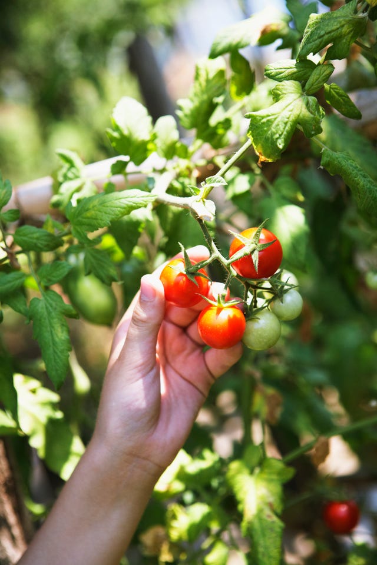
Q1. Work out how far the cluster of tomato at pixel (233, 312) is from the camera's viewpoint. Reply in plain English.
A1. It's 0.416 m away.

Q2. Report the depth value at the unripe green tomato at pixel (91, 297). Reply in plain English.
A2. Roughly 0.541 m from the viewpoint.

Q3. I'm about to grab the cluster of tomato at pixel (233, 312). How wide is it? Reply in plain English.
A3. Just about 0.079 m.

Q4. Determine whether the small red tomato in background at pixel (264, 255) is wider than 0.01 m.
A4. Yep

